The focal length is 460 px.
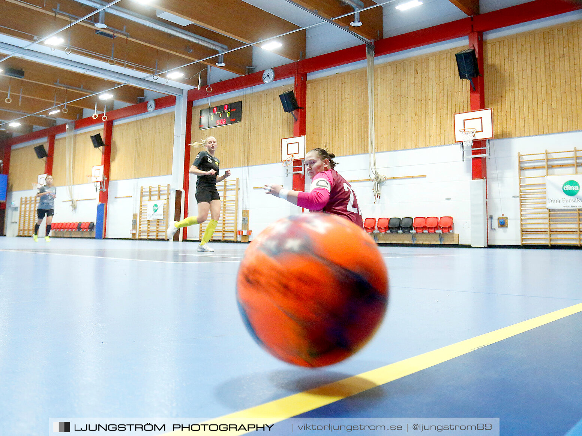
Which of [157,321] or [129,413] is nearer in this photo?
[129,413]

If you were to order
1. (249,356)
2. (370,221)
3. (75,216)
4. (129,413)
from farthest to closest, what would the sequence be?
(75,216) > (370,221) > (249,356) > (129,413)

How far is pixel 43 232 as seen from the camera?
1038 inches

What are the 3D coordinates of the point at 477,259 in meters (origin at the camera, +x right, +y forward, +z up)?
(2.71, 6.74, -0.61)

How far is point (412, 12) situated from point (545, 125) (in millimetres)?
5020

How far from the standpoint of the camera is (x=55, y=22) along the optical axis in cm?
1339

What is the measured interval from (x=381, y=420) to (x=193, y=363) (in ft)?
1.84

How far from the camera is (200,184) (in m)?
7.30

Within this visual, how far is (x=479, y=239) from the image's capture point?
490 inches

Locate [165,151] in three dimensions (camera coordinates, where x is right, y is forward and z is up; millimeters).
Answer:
(-5478, 19731, 2897)

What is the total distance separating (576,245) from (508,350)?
12.0 meters

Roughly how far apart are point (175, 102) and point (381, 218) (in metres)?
10.5

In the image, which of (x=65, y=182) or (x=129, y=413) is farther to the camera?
(x=65, y=182)

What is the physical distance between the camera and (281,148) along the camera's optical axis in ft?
51.8

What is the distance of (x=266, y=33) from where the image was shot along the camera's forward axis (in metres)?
14.0

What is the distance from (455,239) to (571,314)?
11.5 meters

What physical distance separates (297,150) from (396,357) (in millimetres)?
14274

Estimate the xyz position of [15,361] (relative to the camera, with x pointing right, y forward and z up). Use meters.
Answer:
(-0.73, 1.18, -0.38)

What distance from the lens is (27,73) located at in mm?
17377

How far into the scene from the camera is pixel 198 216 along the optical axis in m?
7.34

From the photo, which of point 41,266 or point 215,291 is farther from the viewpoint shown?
point 41,266

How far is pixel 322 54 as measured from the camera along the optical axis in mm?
15284

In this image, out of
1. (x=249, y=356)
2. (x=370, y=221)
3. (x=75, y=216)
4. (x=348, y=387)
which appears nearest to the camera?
(x=348, y=387)
